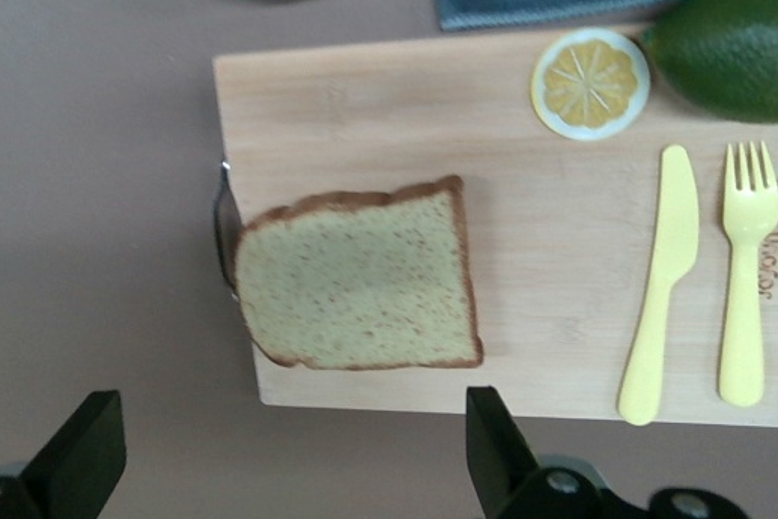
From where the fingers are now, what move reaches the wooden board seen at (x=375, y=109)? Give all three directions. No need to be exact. The move that takes the tool tip to the wooden board seen at (x=375, y=109), in its own frame, is 1 in right, 3 in up and 7 in forward.
